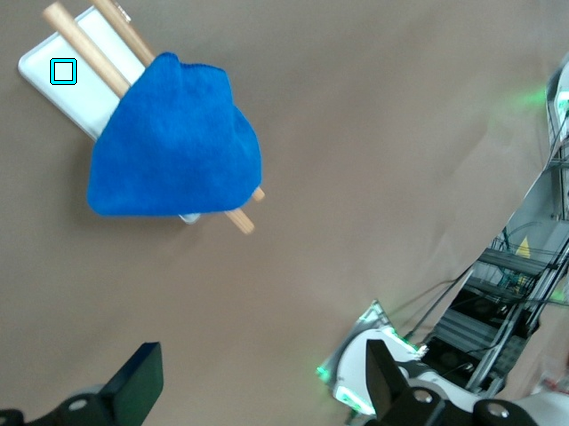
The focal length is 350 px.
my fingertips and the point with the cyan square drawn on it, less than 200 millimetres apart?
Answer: No
